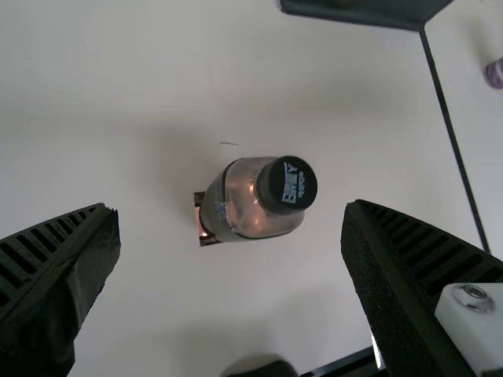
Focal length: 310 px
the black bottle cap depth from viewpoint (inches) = 7.9
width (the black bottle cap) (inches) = 1.6
